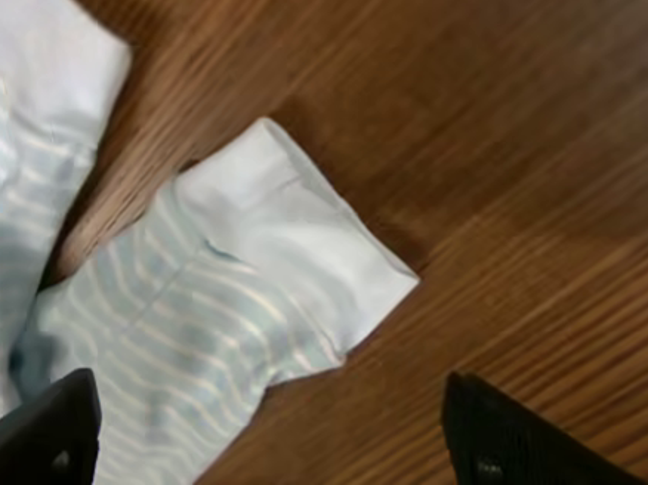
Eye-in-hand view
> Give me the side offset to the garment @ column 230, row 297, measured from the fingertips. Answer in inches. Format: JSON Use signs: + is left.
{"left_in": 0.7}
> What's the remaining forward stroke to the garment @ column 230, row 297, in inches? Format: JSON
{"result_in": 2.4}
